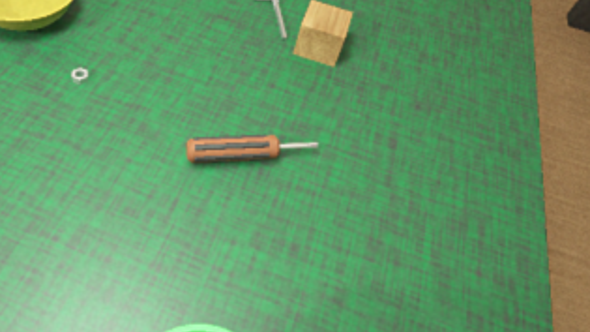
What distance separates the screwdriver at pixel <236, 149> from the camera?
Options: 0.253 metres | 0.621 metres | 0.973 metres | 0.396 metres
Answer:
0.396 metres
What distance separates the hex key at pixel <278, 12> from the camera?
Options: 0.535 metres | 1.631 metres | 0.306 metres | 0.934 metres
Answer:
0.535 metres
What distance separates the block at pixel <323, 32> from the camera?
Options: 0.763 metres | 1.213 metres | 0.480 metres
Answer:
0.480 metres
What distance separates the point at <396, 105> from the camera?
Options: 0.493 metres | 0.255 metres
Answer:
0.493 metres
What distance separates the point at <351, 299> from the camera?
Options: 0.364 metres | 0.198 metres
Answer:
0.364 metres
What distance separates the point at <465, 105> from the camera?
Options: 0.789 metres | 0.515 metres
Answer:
0.515 metres
